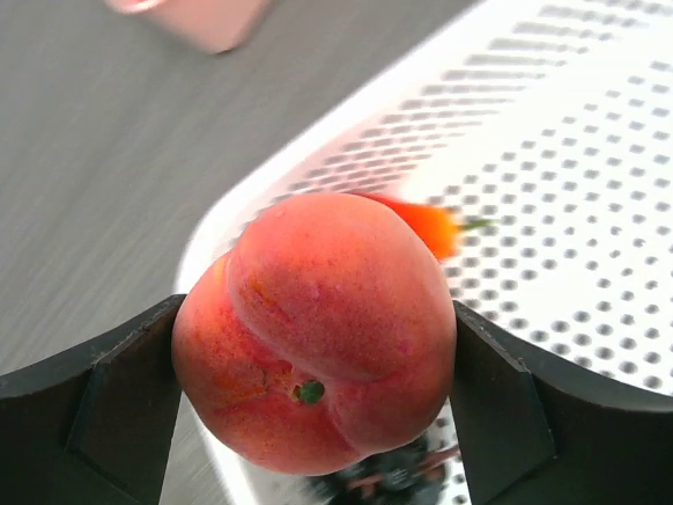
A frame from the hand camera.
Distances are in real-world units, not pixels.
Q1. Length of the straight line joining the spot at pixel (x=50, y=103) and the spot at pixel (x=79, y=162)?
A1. approximately 7.7 cm

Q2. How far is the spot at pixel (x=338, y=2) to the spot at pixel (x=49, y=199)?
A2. approximately 31.7 cm

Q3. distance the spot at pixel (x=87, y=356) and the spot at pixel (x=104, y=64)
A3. approximately 39.7 cm

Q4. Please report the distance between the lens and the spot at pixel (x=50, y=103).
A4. approximately 42.8 cm

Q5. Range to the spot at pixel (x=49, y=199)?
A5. approximately 41.9 cm

